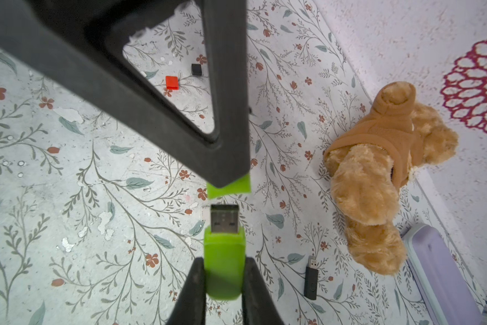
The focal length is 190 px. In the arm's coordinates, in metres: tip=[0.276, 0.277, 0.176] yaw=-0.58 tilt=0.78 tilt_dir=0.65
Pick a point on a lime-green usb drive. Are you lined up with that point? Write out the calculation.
Lime-green usb drive: pixel (224, 265)
Where the gripper would land, going straight down: (225, 269)
Offset right in the picture ≈ -0.004 m
Offset up in the picture ≈ 0.004 m
Picture right, in the arm's axes = (cos(yaw), sin(yaw)) = (cos(-0.58), sin(-0.58)) = (0.836, -0.548)
Picture up, in the arm's axes = (-sin(yaw), cos(yaw)) = (0.548, 0.836)
Move = offset right × picture right + offset up × picture up = -0.004 × (0.836, -0.548) + 0.004 × (0.548, 0.836) = (-0.001, 0.006) m
New position = tip + move = (0.276, 0.277) + (-0.001, 0.006) = (0.275, 0.283) m
Length of the move = √((-0.001)² + 0.006²) = 0.006 m
Lined up (within 0.02 m)? 0.006 < 0.02, so yes
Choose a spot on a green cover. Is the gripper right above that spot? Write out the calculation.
Green cover: pixel (229, 187)
Where the gripper would land, going straight down: (225, 269)
Offset right in the picture ≈ -0.010 m (measured in the arm's xy plane; from this camera angle, the point appears right of the landing spot)
Offset up in the picture ≈ 0.034 m
Picture right, in the arm's axes = (cos(yaw), sin(yaw)) = (cos(-0.58), sin(-0.58)) = (0.836, -0.548)
Picture up, in the arm's axes = (-sin(yaw), cos(yaw)) = (0.548, 0.836)
Move = offset right × picture right + offset up × picture up = -0.010 × (0.836, -0.548) + 0.034 × (0.548, 0.836) = (0.010, 0.034) m
New position = tip + move = (0.276, 0.277) + (0.010, 0.034) = (0.286, 0.311) m
Length of the move = √(0.010² + 0.034²) = 0.035 m
Lined up (within 0.02 m)? 0.035 ≥ 0.02, so no
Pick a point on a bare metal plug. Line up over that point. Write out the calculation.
Bare metal plug: pixel (224, 217)
Where the gripper would land, going straight down: (225, 269)
Offset right in the picture ≈ -0.007 m
Offset up in the picture ≈ 0.024 m
Picture right, in the arm's axes = (cos(yaw), sin(yaw)) = (cos(-0.58), sin(-0.58)) = (0.836, -0.548)
Picture up, in the arm's axes = (-sin(yaw), cos(yaw)) = (0.548, 0.836)
Move = offset right × picture right + offset up × picture up = -0.007 × (0.836, -0.548) + 0.024 × (0.548, 0.836) = (0.007, 0.024) m
New position = tip + move = (0.276, 0.277) + (0.007, 0.024) = (0.283, 0.301) m
Length of the move = √(0.007² + 0.024²) = 0.025 m
Already lined up (within 0.02 m)? 0.025 ≥ 0.02, so no
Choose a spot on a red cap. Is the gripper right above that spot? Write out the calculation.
Red cap: pixel (171, 82)
Where the gripper would land, going straight down: (225, 269)
Offset right in the picture ≈ -0.035 m
Offset up in the picture ≈ 0.197 m
Picture right, in the arm's axes = (cos(yaw), sin(yaw)) = (cos(-0.58), sin(-0.58)) = (0.836, -0.548)
Picture up, in the arm's axes = (-sin(yaw), cos(yaw)) = (0.548, 0.836)
Move = offset right × picture right + offset up × picture up = -0.035 × (0.836, -0.548) + 0.197 × (0.548, 0.836) = (0.079, 0.184) m
New position = tip + move = (0.276, 0.277) + (0.079, 0.184) = (0.355, 0.461) m
Length of the move = √(0.079² + 0.184²) = 0.200 m
Lined up (within 0.02 m)? 0.200 ≥ 0.02, so no
